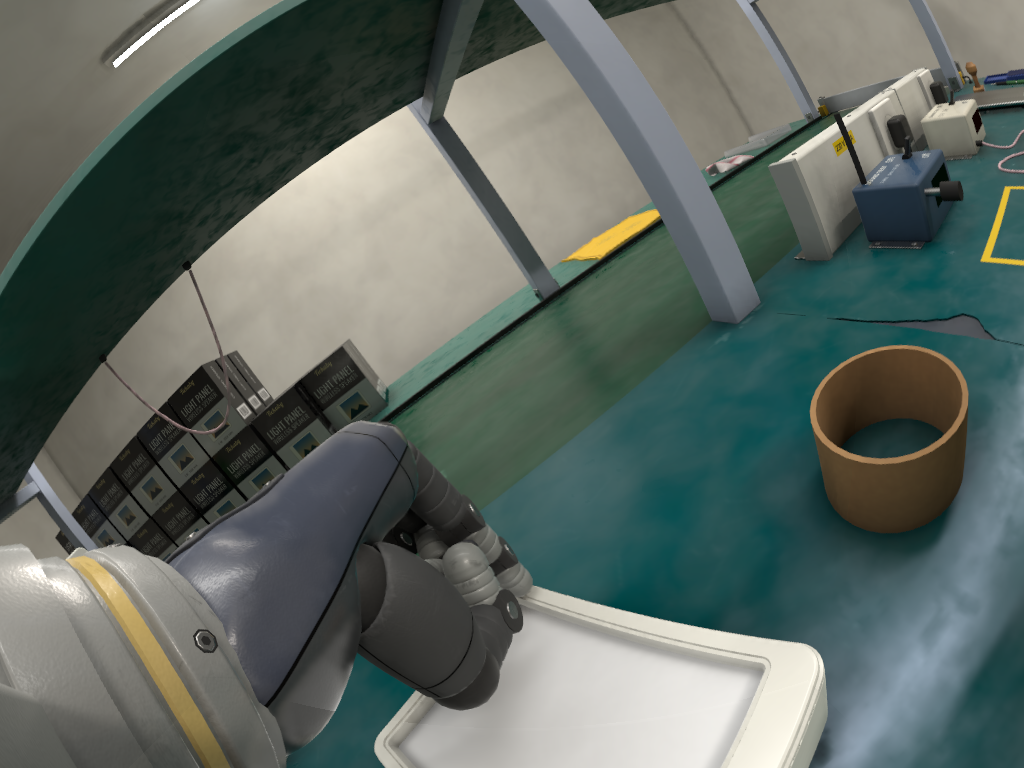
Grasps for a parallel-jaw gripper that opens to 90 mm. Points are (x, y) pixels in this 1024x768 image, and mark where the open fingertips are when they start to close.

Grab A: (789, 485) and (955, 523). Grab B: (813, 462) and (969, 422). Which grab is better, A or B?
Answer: B

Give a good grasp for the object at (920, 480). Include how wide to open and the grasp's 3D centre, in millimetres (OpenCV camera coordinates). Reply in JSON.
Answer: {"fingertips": [[813, 454], [972, 432]], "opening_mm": 90, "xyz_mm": [186, 30, 156]}

